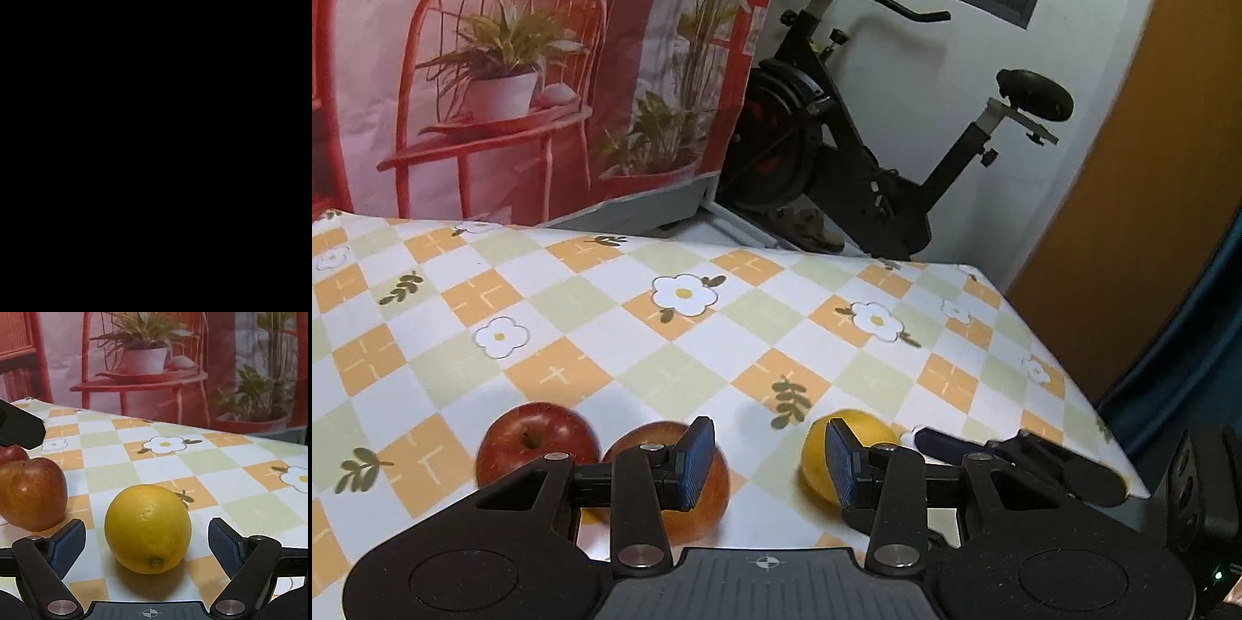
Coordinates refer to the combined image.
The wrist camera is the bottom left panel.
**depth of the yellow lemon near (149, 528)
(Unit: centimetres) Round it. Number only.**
16

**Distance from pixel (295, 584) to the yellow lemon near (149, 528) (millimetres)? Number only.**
103

